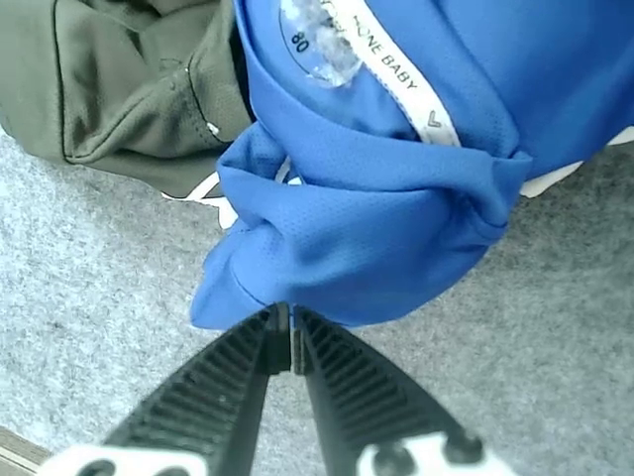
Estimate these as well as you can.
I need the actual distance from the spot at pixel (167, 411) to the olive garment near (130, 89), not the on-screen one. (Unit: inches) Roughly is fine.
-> 5 inches
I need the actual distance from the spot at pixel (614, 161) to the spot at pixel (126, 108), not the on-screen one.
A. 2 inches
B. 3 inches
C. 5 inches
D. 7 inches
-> D.
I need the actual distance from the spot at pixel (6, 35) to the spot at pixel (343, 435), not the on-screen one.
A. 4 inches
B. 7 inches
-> B.
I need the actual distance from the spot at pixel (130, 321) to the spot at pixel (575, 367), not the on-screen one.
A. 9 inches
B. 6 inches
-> A.
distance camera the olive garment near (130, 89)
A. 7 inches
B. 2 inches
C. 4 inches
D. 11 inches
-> A.
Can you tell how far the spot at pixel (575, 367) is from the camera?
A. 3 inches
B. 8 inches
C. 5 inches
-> B.
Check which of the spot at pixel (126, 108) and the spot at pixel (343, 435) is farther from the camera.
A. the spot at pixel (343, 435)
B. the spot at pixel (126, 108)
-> B.
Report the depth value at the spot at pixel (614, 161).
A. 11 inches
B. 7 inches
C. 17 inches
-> B.
